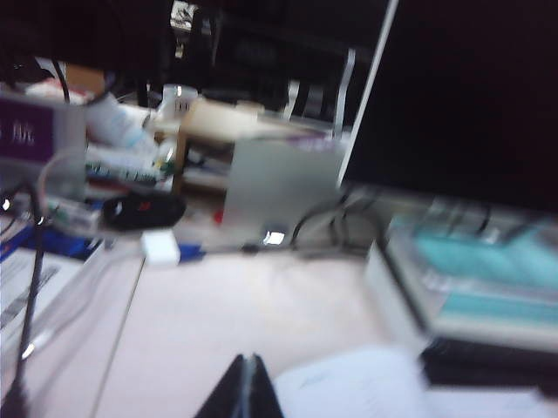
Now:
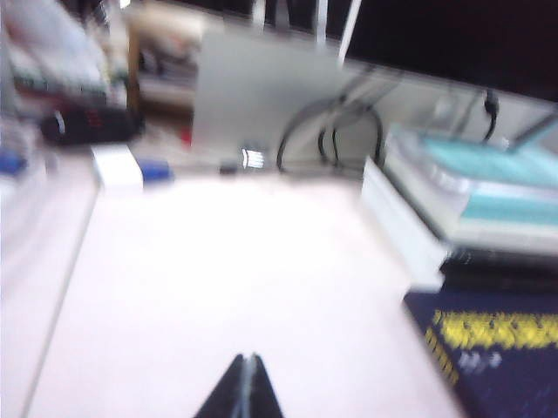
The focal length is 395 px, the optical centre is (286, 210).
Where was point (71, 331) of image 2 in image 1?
[116, 391]
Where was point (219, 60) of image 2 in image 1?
[249, 159]
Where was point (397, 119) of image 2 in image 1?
[399, 210]
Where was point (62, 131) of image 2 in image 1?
[118, 213]
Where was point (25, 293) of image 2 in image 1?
[84, 356]
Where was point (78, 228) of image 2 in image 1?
[126, 300]
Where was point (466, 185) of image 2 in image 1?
[449, 281]
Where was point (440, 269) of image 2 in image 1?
[421, 356]
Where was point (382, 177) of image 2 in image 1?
[382, 262]
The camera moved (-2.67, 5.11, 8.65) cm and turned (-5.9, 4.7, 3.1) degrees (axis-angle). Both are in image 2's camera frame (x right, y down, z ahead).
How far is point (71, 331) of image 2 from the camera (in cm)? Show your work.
Match in image 1: (116, 391)
Lens distortion: small
Corrected for the turn = (116, 391) rotated by (5.9, -4.7, -3.1) degrees = (93, 359)
Parallax in y = 359 - 331 = 28 px
Pixels from centre = 359 - 210 = 149 px
Depth = (focal length × move down - pixels from centre × move ahead) / parallax = (395 × 5.11 - 149 × 8.65) / 28 = (2018.45 - 1288.85) / 28 = 729.6 / 28 = 26.1 cm
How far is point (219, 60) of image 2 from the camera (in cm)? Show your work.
Match in image 1: (249, 159)
Lens distortion: small
Corrected for the turn = (249, 159) rotated by (5.9, -4.7, -3.1) degrees = (211, 119)
Parallax in y = 119 - 60 = 59 px
Pixels from centre = 119 - 210 = -91 px
Depth = (focal length × move down - pixels from centre × move ahead) / parallax = (395 × 5.11 - (-91) × 8.65) / 59 = (2018.45 - (-787.15)) / 59 = 2805.6 / 59 = 47.6 cm
